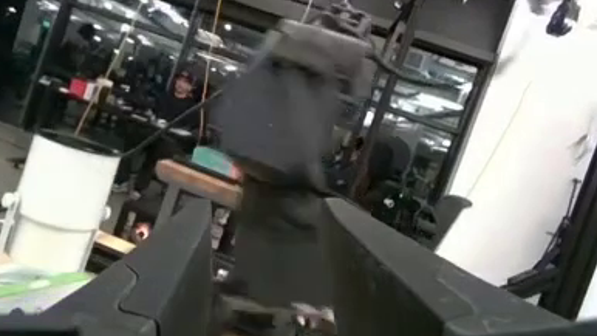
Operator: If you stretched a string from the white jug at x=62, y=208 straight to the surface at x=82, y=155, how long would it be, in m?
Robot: 0.07 m
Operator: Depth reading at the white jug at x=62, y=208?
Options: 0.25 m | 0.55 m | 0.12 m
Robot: 0.55 m
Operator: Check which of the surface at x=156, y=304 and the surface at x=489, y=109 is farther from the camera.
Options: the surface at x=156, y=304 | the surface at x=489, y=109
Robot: the surface at x=489, y=109
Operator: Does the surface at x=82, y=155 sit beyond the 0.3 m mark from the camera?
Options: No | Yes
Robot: Yes
